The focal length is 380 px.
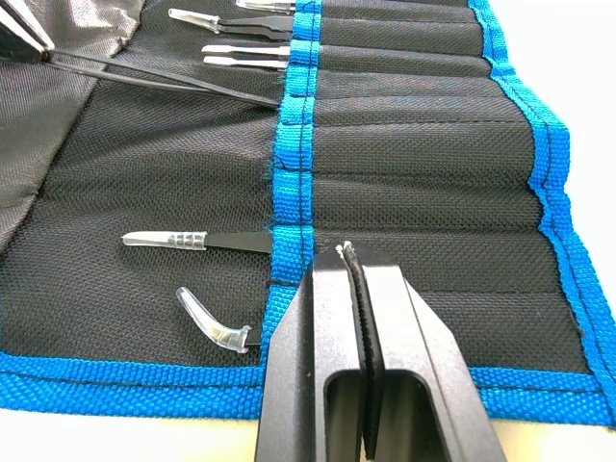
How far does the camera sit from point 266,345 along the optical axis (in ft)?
0.297

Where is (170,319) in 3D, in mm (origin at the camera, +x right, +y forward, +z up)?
(-36, 98, -23)

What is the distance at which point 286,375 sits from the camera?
0.057 metres

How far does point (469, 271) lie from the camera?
101mm

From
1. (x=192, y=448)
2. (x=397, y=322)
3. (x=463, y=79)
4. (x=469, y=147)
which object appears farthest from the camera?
(x=463, y=79)

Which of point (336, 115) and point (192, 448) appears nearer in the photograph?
point (192, 448)

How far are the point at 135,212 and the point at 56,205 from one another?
2.6 cm

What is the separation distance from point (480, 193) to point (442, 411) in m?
0.075

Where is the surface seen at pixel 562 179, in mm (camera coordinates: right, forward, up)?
(76, 111, 15)

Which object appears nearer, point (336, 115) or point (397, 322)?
point (397, 322)

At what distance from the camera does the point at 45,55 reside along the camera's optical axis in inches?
5.76

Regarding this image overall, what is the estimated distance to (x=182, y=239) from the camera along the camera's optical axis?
10.8 cm

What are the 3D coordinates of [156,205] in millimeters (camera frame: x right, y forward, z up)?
(-46, 115, 7)

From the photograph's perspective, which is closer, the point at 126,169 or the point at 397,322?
the point at 397,322

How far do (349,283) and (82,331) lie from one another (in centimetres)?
7.2

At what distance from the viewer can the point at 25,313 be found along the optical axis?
97 millimetres

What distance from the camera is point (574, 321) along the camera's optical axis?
0.092 meters

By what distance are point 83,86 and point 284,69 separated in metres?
0.077

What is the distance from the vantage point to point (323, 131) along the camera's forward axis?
11.9 centimetres

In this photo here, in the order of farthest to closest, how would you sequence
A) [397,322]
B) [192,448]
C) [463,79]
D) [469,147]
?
[463,79], [469,147], [192,448], [397,322]

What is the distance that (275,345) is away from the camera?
61 millimetres

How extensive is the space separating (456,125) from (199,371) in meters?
0.102

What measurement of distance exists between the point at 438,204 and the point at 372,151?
0.082ft
